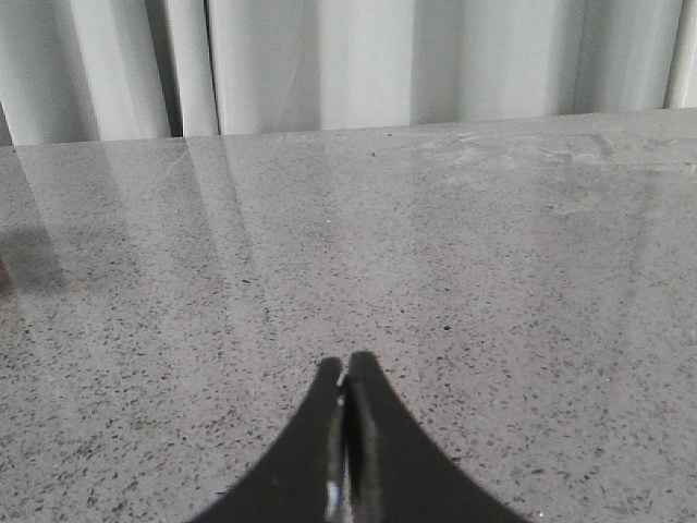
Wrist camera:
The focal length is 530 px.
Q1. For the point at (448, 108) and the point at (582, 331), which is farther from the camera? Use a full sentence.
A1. Seen from the camera, of the point at (448, 108) and the point at (582, 331) the further one is the point at (448, 108).

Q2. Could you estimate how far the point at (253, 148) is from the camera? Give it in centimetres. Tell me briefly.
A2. The point at (253, 148) sits 59.0 cm from the camera.

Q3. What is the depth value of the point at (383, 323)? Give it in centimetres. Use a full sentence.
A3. Relative to the camera, the point at (383, 323) sits at a depth of 27.8 cm.

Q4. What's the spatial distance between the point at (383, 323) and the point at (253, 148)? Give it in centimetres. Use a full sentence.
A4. A string stretched from the point at (383, 323) to the point at (253, 148) would measure 36.7 cm.

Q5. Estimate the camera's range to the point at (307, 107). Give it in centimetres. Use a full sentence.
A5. In camera coordinates, the point at (307, 107) has a depth of 64.9 cm.

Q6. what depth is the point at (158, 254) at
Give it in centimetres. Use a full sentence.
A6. The distance between the lens and the point at (158, 254) is 36.7 cm.

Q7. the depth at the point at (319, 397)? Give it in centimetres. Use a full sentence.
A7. In this image, the depth of the point at (319, 397) is roughly 9.3 cm.

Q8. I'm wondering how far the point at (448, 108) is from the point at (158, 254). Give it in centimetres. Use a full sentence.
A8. Measured point to point, the point at (158, 254) and the point at (448, 108) are 41.8 cm apart.

